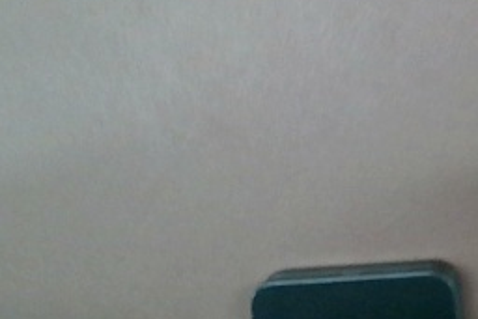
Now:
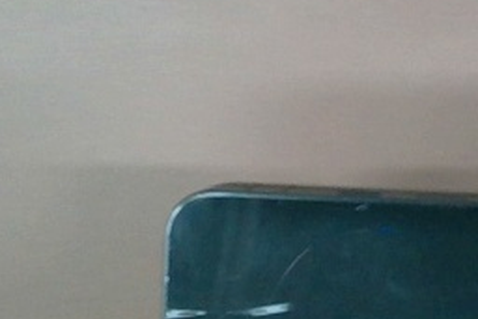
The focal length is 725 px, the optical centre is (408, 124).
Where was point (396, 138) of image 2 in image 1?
out of view
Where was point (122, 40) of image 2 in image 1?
out of view
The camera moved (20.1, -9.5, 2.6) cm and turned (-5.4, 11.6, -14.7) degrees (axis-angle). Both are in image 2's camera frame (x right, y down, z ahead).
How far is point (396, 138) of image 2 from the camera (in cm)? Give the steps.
Match in image 1: out of view, so can't triangulate
Depth ~ 22.6 cm
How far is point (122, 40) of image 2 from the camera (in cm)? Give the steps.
Match in image 1: out of view, so can't triangulate
Depth ~ 21.7 cm
